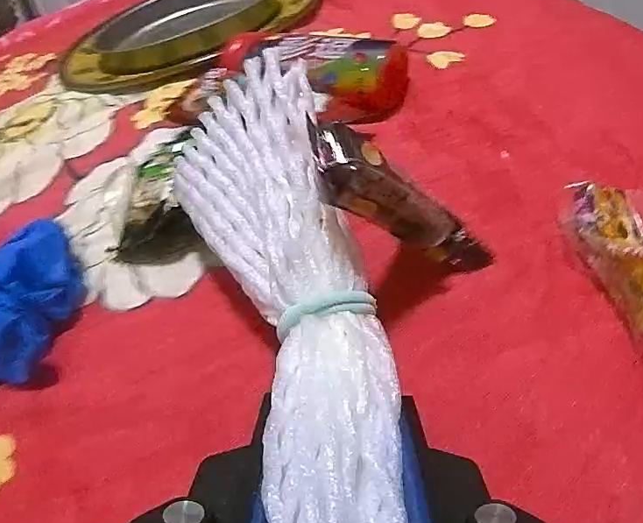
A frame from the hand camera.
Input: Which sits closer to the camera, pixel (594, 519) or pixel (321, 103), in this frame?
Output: Going with pixel (594, 519).
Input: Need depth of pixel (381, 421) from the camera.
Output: Estimated at 10.0 centimetres.
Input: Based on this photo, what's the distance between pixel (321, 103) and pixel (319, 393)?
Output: About 14.7 centimetres, straight-line.
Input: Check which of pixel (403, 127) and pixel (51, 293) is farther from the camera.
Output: Pixel (403, 127) is further.
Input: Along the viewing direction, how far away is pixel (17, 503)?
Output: Looks like 12.9 centimetres.
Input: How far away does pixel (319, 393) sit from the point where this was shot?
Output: Approximately 10.4 centimetres.
